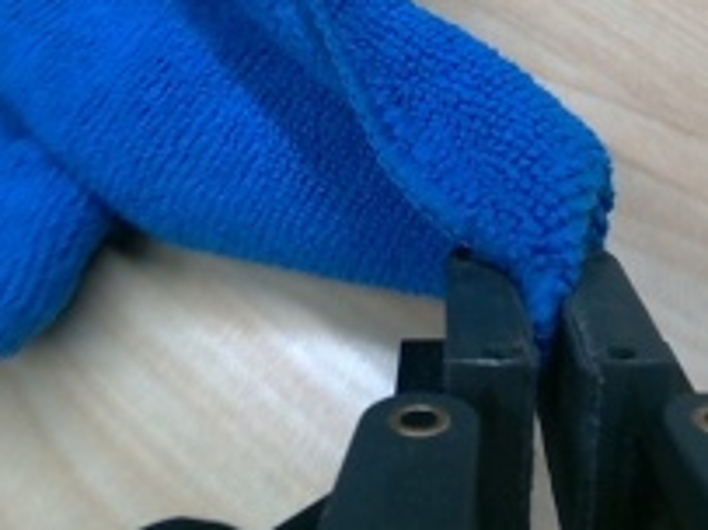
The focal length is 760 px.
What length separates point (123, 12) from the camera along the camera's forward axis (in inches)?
5.91

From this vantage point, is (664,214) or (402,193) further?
(664,214)

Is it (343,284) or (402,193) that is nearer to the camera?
(402,193)

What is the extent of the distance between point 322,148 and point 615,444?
66 mm

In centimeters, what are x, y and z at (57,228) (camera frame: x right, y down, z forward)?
(-4.9, -0.6, 13.4)

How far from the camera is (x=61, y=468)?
134 millimetres

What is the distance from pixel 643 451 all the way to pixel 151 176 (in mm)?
101

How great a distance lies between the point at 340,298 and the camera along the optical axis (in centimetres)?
14.2

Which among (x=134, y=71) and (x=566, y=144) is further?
(x=134, y=71)

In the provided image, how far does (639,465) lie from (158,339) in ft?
0.31

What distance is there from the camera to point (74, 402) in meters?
0.14

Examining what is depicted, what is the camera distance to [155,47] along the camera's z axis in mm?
143

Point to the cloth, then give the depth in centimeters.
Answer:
(542, 207), 9.3 centimeters

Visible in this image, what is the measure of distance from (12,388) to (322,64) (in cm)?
8.2

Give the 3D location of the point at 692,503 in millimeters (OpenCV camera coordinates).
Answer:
(27, 20, 59)

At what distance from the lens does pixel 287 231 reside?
0.14 metres

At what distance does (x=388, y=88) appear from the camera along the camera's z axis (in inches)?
4.26

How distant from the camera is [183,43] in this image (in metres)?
0.14
